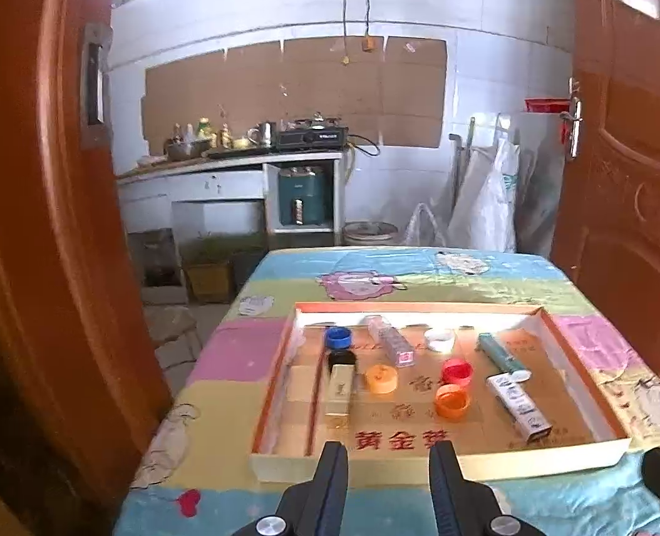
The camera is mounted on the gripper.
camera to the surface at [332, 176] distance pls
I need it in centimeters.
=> 182.6 cm
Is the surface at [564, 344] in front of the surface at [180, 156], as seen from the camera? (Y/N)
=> Y
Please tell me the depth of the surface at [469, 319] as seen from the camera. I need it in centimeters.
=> 42.9 cm
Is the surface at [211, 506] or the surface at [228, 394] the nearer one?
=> the surface at [211, 506]
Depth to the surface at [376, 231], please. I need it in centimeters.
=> 202.7 cm
